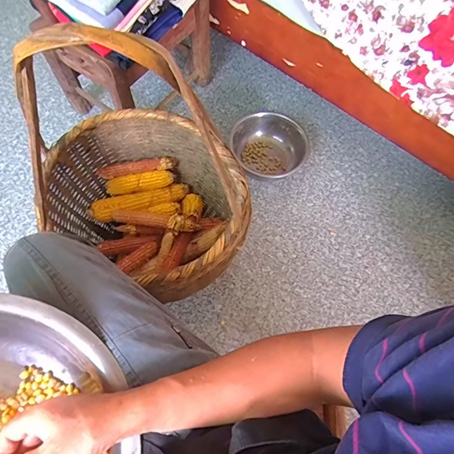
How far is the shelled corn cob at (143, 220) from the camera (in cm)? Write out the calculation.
Edges: (112, 214), (183, 223)
True span ≈ 16.2 cm
Span in pixels = √((183 - 112)² + (223 - 214)²) = 72 px
Focal length ≈ 340 px
Distance from the camera = focal length · true span / span in pixels = 340 · 16.2 / 72 = 76.5 cm
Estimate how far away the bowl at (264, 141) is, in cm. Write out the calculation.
Edges: (230, 145), (309, 145)
True span ≈ 23.0 cm
Span in pixels = 309 - 230 = 79 px
Distance from the camera = focal length · true span / span in pixels = 340 · 23.0 / 79 = 99.0 cm
